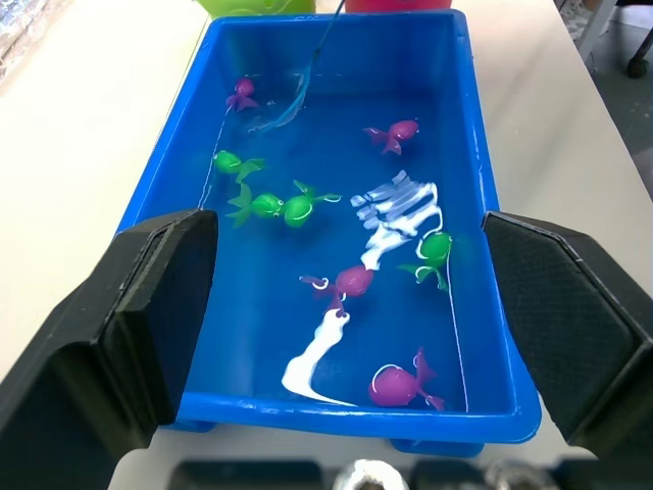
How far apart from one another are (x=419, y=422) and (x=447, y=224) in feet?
0.422

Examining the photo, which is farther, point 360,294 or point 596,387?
point 360,294

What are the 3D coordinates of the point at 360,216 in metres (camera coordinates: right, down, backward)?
(0.024, -0.018, -0.257)

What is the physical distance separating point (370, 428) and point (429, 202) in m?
0.152

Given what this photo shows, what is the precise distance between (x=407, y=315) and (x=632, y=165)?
22.1 centimetres

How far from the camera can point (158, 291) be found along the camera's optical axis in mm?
62

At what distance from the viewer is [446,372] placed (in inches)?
7.76

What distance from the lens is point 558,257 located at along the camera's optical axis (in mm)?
70

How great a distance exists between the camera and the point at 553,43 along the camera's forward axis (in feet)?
1.309

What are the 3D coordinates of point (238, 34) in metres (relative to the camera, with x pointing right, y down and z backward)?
(-0.064, -0.159, -0.301)

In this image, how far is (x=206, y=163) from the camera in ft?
0.928

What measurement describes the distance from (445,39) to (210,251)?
263mm

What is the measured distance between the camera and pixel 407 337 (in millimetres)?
210

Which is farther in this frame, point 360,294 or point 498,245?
point 360,294

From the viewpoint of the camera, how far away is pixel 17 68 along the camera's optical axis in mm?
481

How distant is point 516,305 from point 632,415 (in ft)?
0.095

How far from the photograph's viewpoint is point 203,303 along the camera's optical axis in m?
0.087

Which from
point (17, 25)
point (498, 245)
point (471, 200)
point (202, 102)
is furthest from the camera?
point (17, 25)

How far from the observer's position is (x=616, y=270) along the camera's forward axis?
2.58 inches

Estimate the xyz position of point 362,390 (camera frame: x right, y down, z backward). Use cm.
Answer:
(1.9, 7.2, -19.9)

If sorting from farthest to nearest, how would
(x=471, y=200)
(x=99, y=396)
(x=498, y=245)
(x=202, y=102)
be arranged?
(x=202, y=102)
(x=471, y=200)
(x=498, y=245)
(x=99, y=396)

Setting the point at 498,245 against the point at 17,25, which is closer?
the point at 498,245

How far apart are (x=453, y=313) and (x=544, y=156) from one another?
0.165 m
